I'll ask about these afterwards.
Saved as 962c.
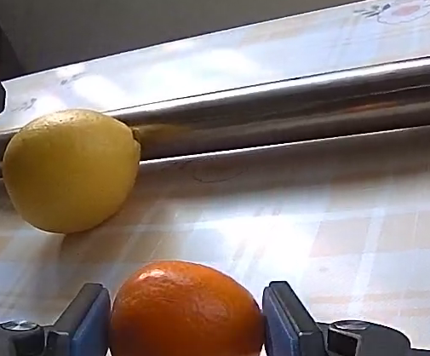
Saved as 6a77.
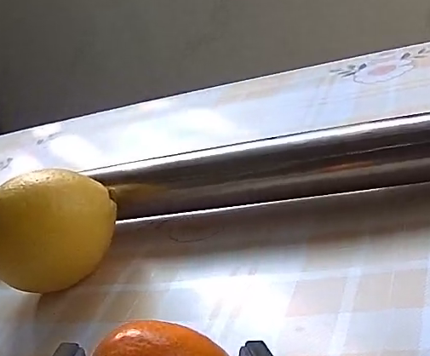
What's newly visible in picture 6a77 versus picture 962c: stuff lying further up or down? up
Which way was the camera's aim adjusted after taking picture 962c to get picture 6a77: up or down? up
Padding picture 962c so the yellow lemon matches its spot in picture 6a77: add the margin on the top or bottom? top
